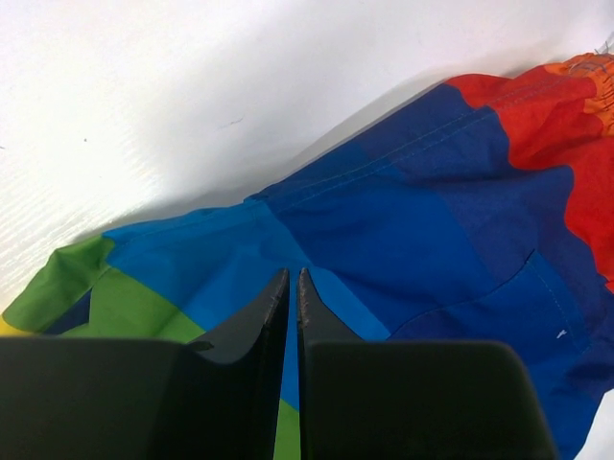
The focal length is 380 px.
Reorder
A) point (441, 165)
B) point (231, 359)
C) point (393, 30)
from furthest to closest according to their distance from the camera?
1. point (393, 30)
2. point (441, 165)
3. point (231, 359)

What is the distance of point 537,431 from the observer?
29 mm

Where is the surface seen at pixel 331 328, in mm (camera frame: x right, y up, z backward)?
(6, -22, -89)

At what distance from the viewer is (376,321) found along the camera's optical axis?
0.219m

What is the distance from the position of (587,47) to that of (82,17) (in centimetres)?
32.5

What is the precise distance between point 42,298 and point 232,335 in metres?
0.142

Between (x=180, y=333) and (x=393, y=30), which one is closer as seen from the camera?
(x=180, y=333)

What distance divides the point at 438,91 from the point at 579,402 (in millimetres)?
218

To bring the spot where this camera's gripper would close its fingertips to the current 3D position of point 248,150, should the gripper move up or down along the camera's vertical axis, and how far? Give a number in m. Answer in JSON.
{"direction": "up", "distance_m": 0.063}

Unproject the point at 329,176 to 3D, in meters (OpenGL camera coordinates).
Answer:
(0.012, 0.029, -0.196)

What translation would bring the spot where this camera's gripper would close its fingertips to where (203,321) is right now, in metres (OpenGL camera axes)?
(-0.044, -0.026, -0.035)

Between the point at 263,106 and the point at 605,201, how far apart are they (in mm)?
209

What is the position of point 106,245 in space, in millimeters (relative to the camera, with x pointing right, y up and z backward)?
(-94, -6, -176)

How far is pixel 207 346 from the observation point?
0.247 feet

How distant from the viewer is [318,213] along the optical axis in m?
0.191

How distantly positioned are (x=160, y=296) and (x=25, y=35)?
14.0cm

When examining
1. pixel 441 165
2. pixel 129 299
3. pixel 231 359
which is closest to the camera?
pixel 231 359

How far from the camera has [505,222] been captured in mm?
202

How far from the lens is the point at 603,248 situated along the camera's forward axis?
0.233 m

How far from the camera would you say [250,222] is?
192 mm

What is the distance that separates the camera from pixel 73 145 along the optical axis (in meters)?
0.188

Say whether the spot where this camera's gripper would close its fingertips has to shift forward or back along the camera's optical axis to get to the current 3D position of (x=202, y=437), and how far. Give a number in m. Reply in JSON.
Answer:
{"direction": "back", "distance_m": 0.101}

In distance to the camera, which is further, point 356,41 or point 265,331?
point 356,41

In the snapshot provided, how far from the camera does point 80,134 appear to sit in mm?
188

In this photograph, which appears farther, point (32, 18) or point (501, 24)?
point (501, 24)

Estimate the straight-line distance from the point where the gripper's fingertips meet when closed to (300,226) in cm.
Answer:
4.9

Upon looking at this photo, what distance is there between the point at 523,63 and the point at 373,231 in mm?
173
